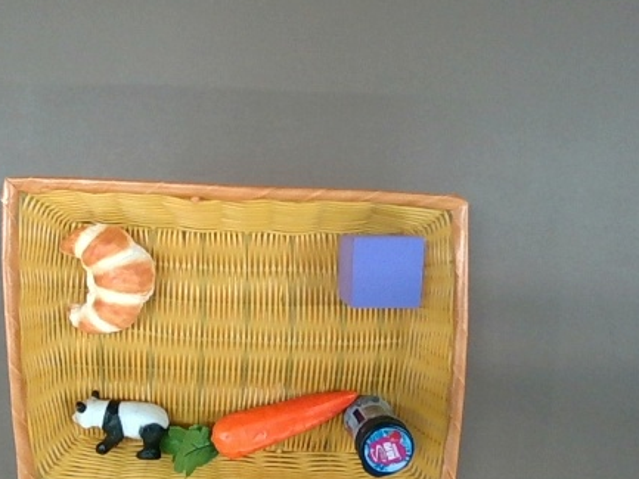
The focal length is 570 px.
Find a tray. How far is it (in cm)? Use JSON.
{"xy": [245, 324], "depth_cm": 55.3}
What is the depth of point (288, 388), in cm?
56.1
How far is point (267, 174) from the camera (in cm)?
54.1
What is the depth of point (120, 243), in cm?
50.2
